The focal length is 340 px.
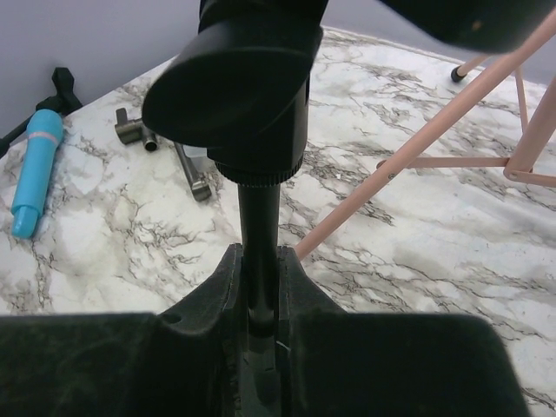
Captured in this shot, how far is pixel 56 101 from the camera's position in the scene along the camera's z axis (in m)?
0.570

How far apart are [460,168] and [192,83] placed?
39.9 cm

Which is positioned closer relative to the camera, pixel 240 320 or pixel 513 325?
pixel 240 320

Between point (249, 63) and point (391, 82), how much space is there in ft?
1.706

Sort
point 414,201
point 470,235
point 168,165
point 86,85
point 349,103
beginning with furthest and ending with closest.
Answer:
point 86,85, point 349,103, point 168,165, point 414,201, point 470,235

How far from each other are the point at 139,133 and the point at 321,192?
28.4 cm

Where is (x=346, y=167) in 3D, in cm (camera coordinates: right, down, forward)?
(8.0, -5.4, 41.8)

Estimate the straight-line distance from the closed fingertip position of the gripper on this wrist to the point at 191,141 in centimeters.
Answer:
8.5

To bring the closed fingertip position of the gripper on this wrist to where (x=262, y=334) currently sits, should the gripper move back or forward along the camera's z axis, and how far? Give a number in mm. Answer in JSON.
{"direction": "back", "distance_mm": 20}

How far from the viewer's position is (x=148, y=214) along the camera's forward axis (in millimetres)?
411

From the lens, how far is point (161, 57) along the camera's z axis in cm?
70.3

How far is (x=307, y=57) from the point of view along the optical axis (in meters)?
0.064

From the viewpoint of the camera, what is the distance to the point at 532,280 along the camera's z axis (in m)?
0.300

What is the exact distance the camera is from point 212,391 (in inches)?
2.37

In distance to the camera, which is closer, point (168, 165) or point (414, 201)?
point (414, 201)

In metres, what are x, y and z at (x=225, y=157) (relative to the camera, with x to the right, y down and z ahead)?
(-0.013, -0.012, 0.078)

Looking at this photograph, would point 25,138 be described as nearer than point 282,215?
No

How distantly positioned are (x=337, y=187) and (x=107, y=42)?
52.6cm

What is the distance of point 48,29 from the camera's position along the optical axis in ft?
1.803

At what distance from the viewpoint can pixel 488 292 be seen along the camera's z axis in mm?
299

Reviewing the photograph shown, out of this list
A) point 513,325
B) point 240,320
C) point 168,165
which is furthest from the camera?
point 168,165

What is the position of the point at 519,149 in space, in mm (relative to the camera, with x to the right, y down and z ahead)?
(206, -53, 290)

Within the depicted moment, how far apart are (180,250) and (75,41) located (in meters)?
0.468

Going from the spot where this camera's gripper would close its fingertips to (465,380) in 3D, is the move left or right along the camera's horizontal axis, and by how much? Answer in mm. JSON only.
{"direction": "right", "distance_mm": 22}

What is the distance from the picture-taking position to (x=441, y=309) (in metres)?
0.295

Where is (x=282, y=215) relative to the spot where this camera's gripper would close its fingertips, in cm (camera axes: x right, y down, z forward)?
(0.8, -1.5, 23.4)

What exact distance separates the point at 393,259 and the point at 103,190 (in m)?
0.371
